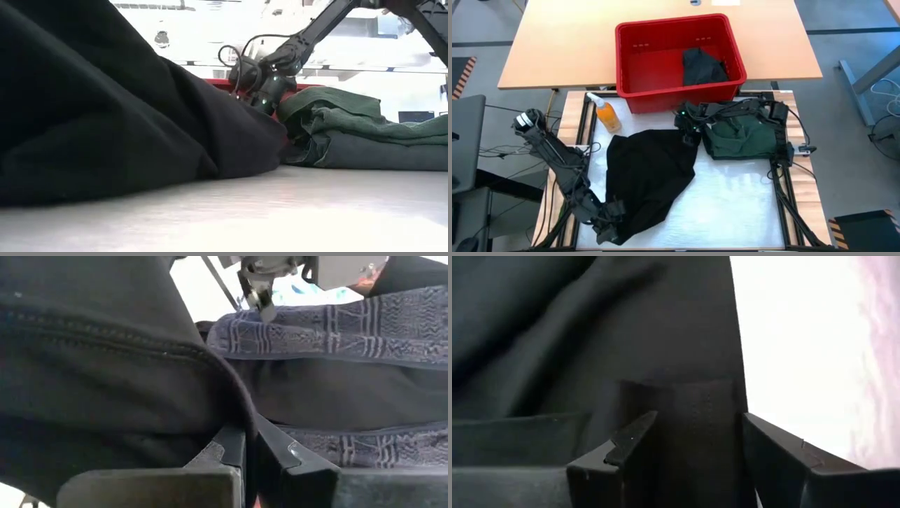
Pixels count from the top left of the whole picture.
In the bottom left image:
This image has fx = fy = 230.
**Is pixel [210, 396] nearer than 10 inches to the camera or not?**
yes

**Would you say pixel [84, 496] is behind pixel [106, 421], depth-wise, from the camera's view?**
no

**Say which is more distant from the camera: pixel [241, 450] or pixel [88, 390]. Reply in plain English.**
In this photo, of pixel [241, 450] and pixel [88, 390], the more distant one is pixel [88, 390].

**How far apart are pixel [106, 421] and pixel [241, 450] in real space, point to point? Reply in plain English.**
Pixel [106, 421] and pixel [241, 450] sit about 3.2 inches from each other.

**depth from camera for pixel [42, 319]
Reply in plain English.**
The distance from the camera to pixel [42, 319] is 3.6 inches.

